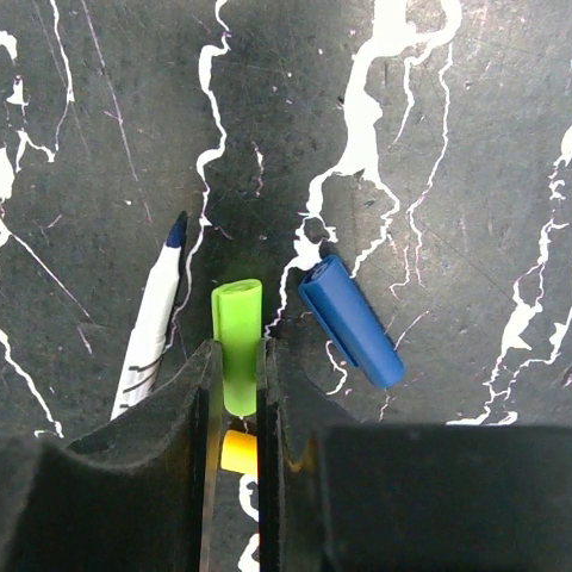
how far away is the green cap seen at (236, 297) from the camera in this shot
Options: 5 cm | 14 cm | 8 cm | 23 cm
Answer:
14 cm
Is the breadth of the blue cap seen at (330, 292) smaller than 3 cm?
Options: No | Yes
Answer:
Yes
